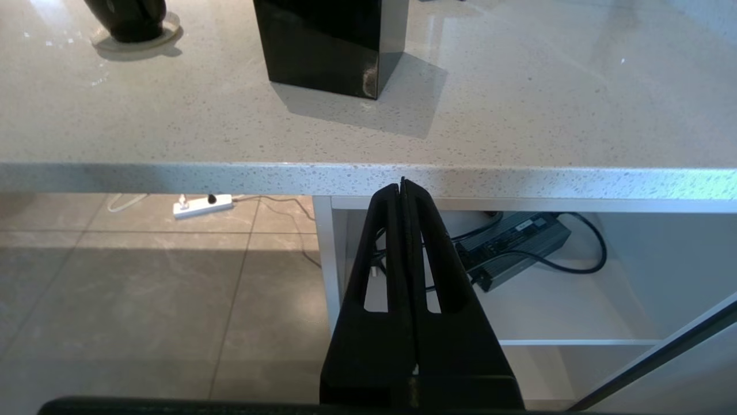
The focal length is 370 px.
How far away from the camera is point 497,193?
0.336 m

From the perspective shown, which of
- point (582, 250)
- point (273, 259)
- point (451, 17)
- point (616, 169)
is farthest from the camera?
point (273, 259)

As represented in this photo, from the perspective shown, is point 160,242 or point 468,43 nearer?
point 468,43

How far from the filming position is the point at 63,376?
104.9 cm

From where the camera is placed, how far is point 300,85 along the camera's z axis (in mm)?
390

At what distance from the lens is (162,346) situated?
110.5 cm

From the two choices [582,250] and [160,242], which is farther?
[160,242]

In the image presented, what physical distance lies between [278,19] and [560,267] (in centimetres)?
60.5

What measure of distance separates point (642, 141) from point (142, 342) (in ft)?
4.293

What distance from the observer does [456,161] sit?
0.316 meters

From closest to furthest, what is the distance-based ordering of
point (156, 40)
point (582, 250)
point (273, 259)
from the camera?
point (156, 40) → point (582, 250) → point (273, 259)

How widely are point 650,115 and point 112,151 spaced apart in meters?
0.513

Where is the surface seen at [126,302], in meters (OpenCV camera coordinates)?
(-0.789, 0.314, 1.190)

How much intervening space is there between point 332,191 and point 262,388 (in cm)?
92.2

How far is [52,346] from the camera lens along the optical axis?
1.098 metres

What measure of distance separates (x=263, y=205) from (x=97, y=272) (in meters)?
0.603

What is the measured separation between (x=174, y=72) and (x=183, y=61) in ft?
0.078

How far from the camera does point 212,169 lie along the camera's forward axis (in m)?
0.316

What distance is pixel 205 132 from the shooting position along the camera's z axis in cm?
34.2

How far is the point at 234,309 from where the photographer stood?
1.184 meters

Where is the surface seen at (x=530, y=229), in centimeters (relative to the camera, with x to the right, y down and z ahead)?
(29.1, 4.1, 66.8)

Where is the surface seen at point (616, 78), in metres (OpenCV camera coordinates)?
(0.279, -0.144, 0.414)

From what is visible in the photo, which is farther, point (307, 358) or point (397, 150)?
point (307, 358)
